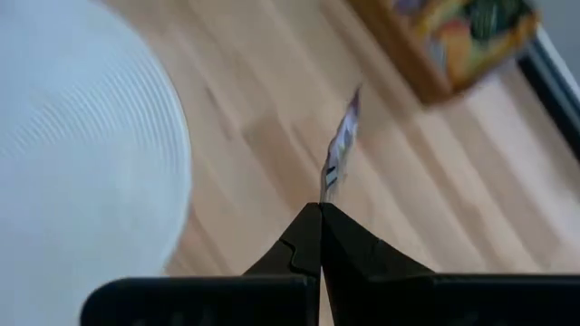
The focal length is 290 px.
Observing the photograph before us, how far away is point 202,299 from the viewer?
0.112 ft

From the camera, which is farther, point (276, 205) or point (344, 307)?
point (276, 205)

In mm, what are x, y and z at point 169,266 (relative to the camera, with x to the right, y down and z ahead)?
(-117, 95, 273)

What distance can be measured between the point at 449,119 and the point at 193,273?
0.956 ft

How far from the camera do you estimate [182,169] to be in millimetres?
273

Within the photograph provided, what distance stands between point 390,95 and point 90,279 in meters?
0.332

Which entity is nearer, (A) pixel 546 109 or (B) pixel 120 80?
(B) pixel 120 80

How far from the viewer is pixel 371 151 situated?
28.7cm

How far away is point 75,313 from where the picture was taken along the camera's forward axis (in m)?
0.264

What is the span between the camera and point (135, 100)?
0.271 metres

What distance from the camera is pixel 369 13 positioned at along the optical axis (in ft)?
0.887

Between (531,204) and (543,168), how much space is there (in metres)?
0.038

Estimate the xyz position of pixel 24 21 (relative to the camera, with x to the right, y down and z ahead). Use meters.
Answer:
(-0.248, -0.131, 0.266)

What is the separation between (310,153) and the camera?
0.927 ft

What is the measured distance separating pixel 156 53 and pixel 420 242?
314 millimetres

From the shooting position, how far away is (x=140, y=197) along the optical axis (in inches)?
10.64

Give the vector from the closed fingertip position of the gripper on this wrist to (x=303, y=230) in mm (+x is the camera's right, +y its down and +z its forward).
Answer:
(-8, -1, -29)

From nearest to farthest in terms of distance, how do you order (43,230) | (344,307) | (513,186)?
(344,307)
(43,230)
(513,186)

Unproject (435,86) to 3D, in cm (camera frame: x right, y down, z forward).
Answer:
(12.4, -6.9, 25.7)

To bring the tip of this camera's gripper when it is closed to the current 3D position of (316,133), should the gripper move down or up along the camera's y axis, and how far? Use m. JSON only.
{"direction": "up", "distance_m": 0.049}

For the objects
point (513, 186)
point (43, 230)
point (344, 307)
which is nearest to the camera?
point (344, 307)

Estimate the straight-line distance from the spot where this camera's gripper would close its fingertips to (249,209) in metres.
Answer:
0.179

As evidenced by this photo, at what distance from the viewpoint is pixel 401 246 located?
28.7cm

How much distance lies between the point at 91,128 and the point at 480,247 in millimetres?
394

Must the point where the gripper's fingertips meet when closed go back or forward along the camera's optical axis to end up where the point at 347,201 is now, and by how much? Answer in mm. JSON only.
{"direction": "forward", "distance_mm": 175}

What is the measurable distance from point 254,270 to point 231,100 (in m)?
0.240
